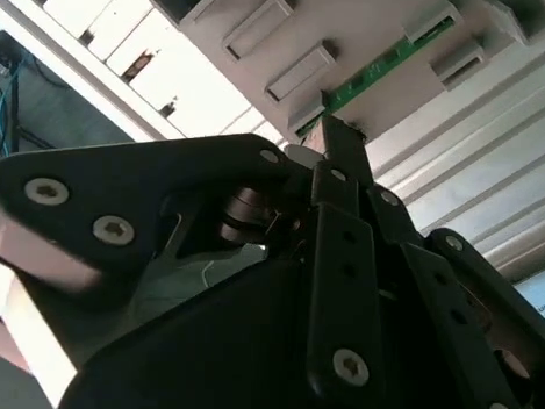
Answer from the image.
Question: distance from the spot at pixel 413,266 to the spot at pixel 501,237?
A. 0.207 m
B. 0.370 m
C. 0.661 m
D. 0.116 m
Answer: B

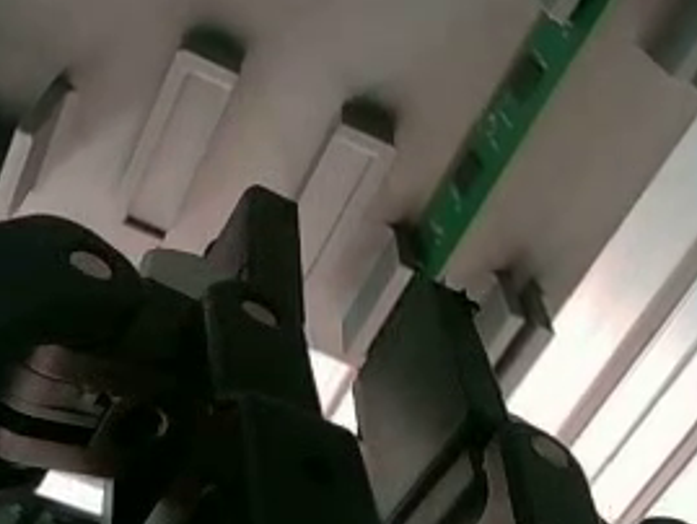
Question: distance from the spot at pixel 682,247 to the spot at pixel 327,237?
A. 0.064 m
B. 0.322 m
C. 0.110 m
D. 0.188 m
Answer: C

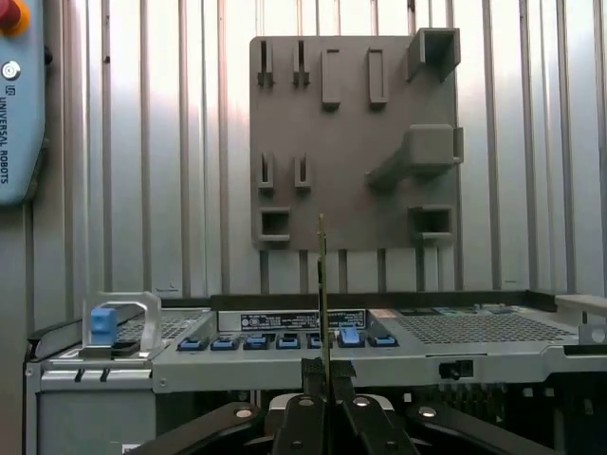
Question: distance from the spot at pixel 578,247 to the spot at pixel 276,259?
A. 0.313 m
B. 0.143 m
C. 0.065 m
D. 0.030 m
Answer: A

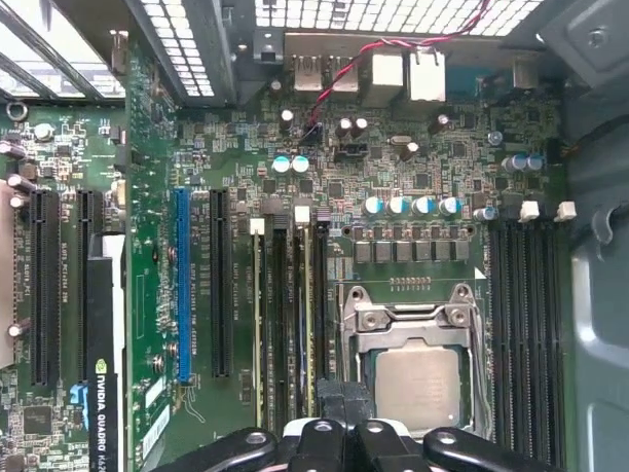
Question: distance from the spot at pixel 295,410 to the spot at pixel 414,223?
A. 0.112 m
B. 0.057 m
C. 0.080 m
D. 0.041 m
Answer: A

